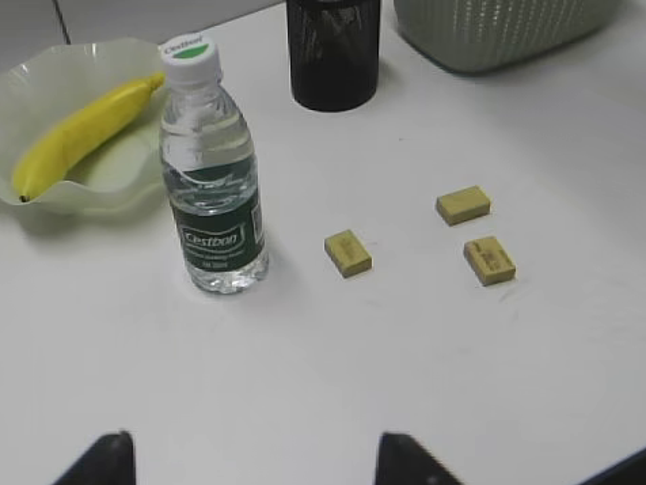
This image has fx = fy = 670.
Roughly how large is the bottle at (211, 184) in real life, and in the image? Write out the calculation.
True size ≈ 16.9 cm
Endpoints: (192, 34), (225, 293)
Size in the image = √((225 − 192)² + (293 − 34)²) = 261 px
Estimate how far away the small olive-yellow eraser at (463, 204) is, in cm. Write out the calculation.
True size ≈ 3.6 cm
Endpoints: (439, 213), (487, 197)
Size in the image = √((487 − 439)² + (213 − 197)²) = 51 px
Depth = focal length × true size ÷ size in the image = 670 × 3.6 ÷ 51 = 47.3 cm
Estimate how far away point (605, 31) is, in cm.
61.4
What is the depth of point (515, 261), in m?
0.45
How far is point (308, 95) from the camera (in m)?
0.59
